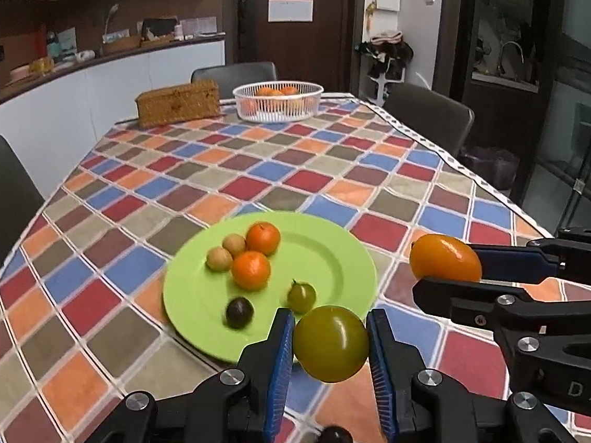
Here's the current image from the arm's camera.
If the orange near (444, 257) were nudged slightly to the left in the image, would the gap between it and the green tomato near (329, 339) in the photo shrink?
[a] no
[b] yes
[b]
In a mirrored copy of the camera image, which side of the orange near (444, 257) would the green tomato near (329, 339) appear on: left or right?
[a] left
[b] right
[b]
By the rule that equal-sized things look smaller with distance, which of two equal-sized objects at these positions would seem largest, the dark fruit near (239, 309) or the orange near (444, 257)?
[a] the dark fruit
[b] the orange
[b]
